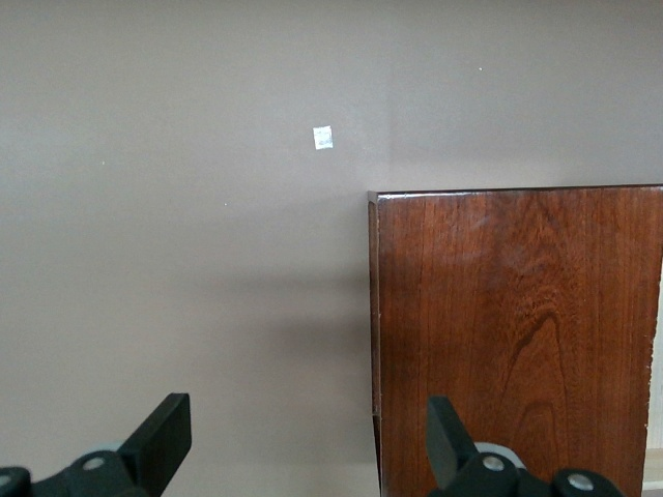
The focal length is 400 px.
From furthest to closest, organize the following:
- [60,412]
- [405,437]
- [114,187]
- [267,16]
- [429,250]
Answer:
1. [60,412]
2. [114,187]
3. [267,16]
4. [405,437]
5. [429,250]

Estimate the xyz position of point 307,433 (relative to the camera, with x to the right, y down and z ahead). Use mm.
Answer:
(-43, 279, 619)

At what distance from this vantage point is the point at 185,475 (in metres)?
0.64

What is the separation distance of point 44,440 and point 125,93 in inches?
21.83

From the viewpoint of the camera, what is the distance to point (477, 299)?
36.4 centimetres

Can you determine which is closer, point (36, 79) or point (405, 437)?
point (405, 437)

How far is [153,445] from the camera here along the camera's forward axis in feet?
0.40

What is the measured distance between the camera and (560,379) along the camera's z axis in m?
0.38

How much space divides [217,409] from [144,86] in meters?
0.48

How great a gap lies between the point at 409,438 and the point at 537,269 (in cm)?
20.0

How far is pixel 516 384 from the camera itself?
37.6cm

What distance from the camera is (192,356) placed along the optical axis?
0.60 metres

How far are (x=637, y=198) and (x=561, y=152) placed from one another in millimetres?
218

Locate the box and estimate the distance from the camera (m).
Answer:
(518, 330), 0.368 m

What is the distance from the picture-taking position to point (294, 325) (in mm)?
592

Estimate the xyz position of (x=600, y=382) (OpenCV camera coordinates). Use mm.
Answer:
(250, 122, 374)

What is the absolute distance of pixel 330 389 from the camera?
60.6 cm

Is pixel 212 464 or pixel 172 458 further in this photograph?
pixel 212 464
